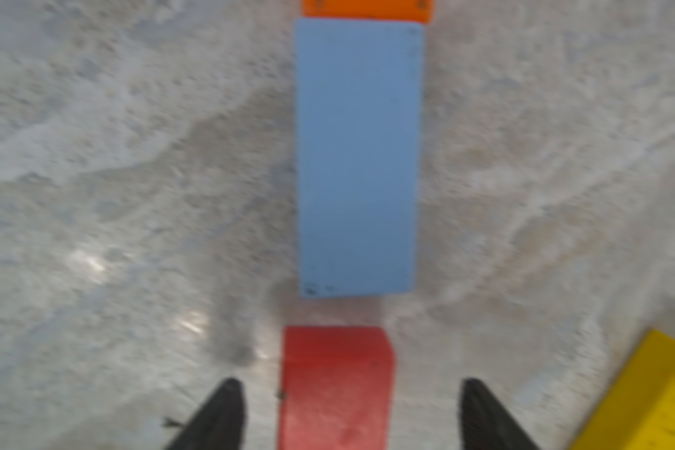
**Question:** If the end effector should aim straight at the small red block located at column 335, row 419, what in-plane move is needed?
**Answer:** 0.5 cm to the left, 0.8 cm down.

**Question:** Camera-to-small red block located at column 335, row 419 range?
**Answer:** ~9.7 cm.

